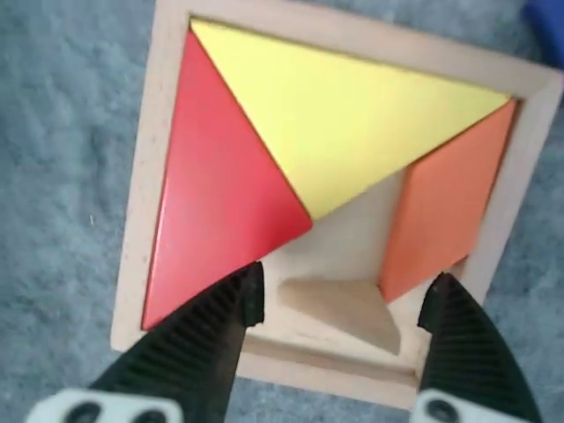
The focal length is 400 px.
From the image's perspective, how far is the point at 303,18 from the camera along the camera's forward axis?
0.12 meters

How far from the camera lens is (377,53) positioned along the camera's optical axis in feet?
0.39

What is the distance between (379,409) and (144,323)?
9.4 cm

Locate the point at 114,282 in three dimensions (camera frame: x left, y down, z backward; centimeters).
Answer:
(6.0, 2.8, -14.8)

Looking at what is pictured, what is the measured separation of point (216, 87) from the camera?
0.406ft

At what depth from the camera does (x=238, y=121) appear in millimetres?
126

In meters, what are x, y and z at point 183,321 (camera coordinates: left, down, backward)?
(0.023, 0.028, -0.097)

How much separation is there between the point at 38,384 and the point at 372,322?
0.13 metres

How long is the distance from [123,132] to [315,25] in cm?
8.0

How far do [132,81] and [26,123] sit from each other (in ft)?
0.14

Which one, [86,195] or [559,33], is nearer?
[559,33]

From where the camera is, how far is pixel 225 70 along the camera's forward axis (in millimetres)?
122

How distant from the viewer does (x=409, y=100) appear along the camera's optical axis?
0.12 meters

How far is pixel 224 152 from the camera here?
0.419 feet

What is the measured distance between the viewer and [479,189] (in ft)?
0.42

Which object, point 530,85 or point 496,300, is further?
point 496,300

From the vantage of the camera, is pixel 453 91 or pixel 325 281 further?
pixel 325 281

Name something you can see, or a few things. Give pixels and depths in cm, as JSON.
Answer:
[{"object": "yellow triangle", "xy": [352, 123], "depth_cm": 12.5}, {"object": "tray", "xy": [147, 195], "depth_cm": 13.1}]
